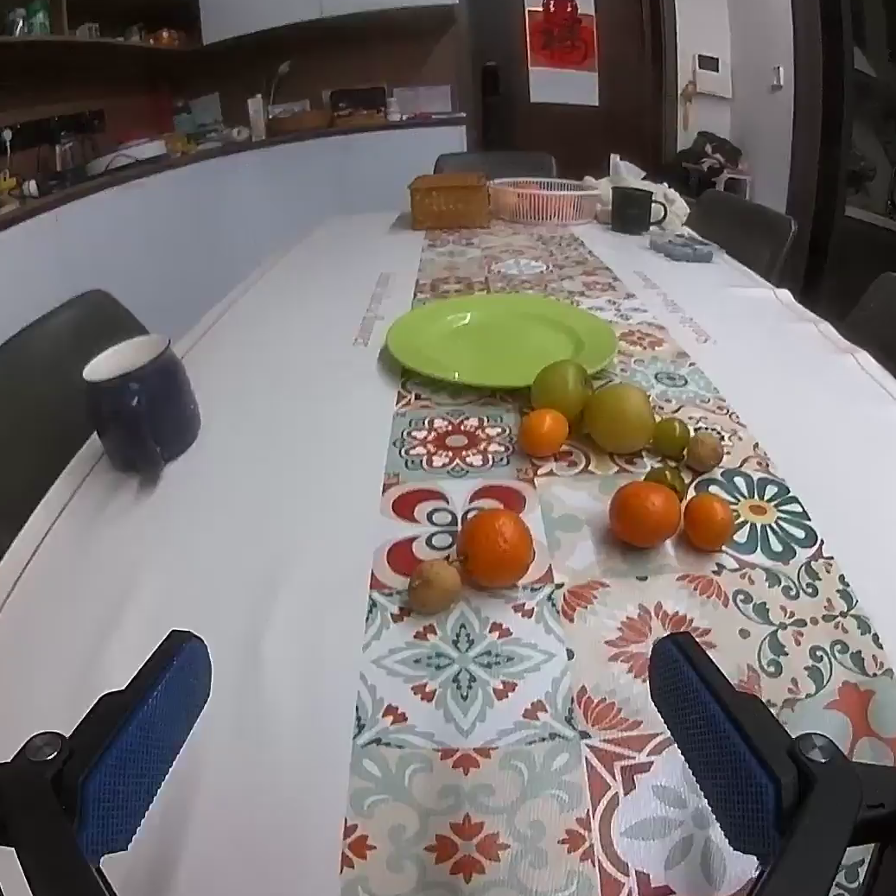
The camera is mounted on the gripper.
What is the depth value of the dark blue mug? about 13.7 inches
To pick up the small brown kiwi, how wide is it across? about 1.1 inches
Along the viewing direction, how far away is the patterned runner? about 8.1 inches
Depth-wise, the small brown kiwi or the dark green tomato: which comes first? the small brown kiwi
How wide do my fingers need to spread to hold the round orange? about 1.6 inches
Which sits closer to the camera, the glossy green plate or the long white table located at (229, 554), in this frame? the long white table
